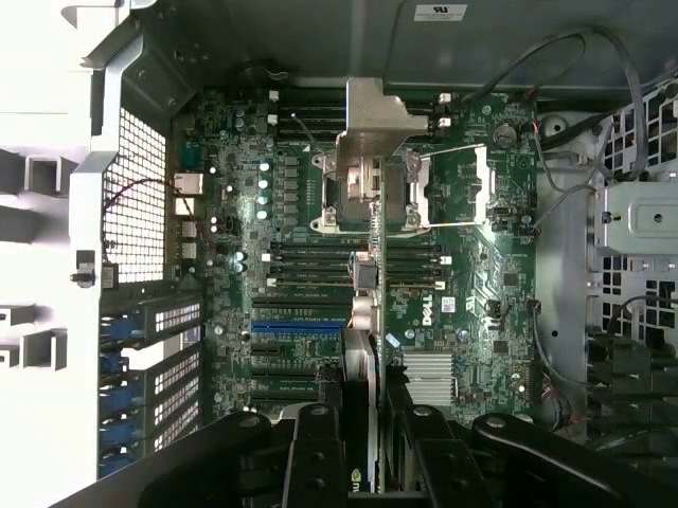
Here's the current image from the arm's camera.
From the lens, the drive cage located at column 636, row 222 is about 27.5 centimetres away.
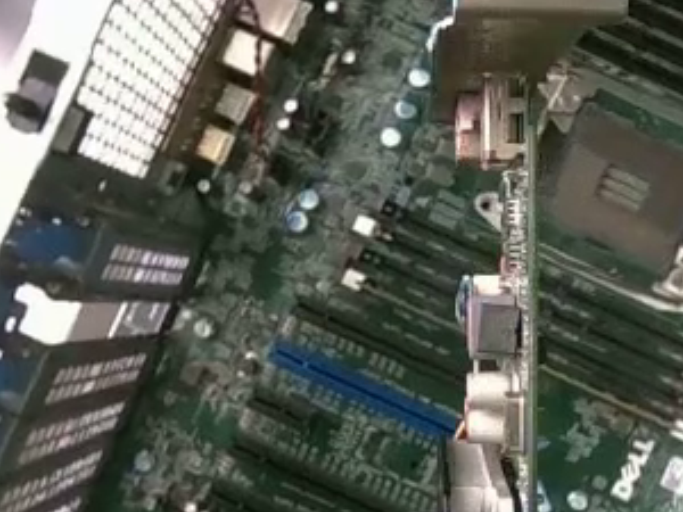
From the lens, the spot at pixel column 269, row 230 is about 36.2 centimetres away.
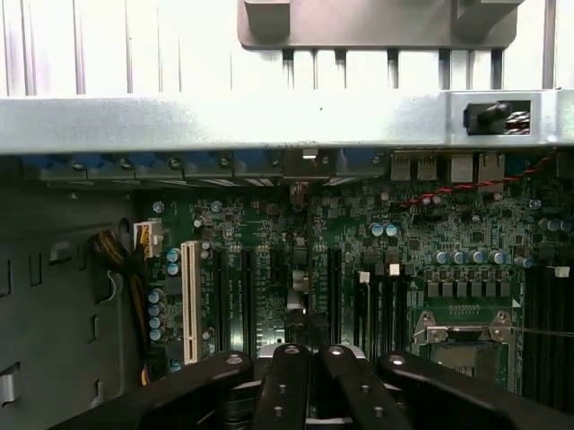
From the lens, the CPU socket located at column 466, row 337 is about 25.2 centimetres away.
